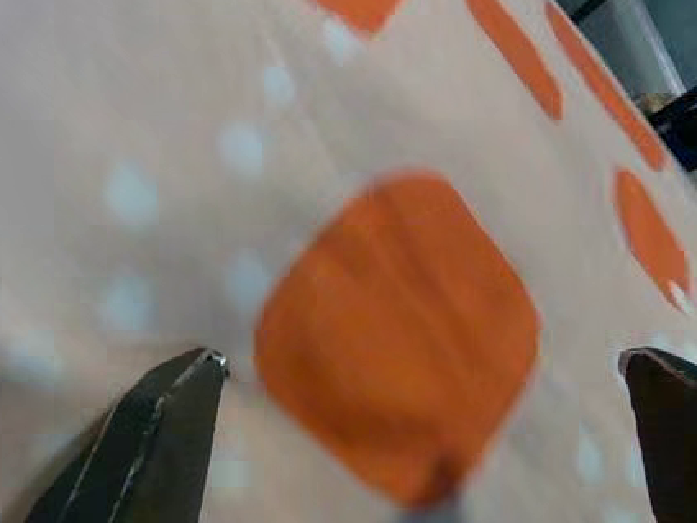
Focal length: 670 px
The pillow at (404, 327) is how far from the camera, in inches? Around 5.2in
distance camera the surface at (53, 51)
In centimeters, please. Around 10.7cm
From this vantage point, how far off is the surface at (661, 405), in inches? Around 3.8in
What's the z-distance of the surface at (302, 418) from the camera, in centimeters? Around 11.5cm
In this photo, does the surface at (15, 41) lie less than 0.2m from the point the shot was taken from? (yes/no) Yes
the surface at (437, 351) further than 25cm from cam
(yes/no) No
